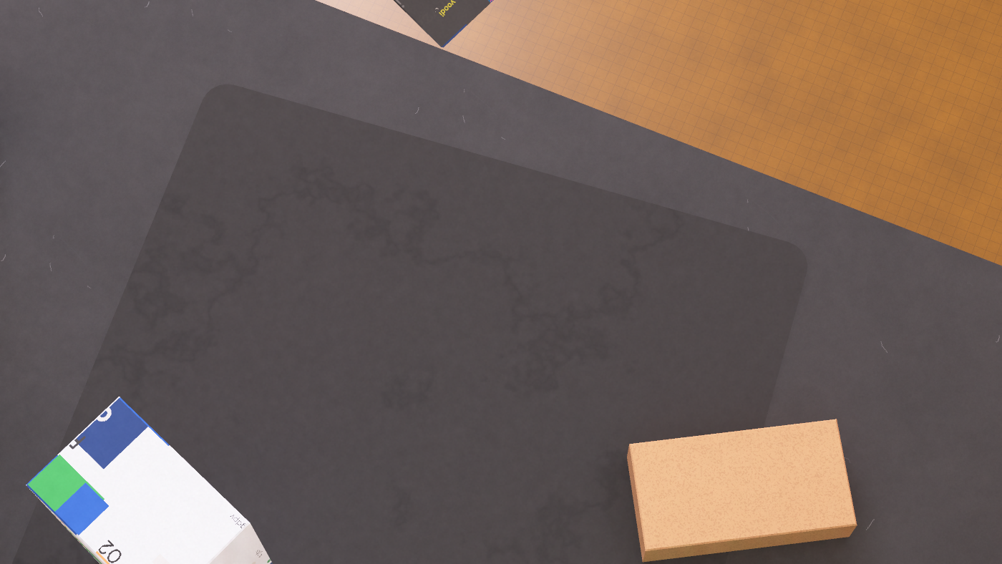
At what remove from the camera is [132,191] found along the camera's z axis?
1167 millimetres

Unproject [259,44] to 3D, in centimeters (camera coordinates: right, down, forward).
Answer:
(-15.1, -14.8, 120.2)

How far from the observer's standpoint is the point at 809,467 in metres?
1.071

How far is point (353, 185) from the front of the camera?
45.93 inches

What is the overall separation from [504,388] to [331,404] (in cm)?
10.1

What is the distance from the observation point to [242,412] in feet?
3.662

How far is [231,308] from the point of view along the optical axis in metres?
1.139

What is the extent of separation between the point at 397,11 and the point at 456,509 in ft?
3.160

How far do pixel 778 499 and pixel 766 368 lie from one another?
0.090m

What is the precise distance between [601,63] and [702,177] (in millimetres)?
791

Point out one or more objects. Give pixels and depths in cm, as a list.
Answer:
- box (740, 490): 106.7 cm

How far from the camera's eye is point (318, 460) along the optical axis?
1.106m

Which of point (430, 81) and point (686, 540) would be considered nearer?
point (686, 540)

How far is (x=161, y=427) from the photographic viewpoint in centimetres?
111.4

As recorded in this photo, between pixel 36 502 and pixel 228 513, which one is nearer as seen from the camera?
pixel 228 513

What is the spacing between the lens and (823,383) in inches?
44.05

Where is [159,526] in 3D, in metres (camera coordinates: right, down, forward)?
(-0.164, 0.117, 0.926)

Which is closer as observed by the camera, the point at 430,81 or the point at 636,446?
the point at 636,446
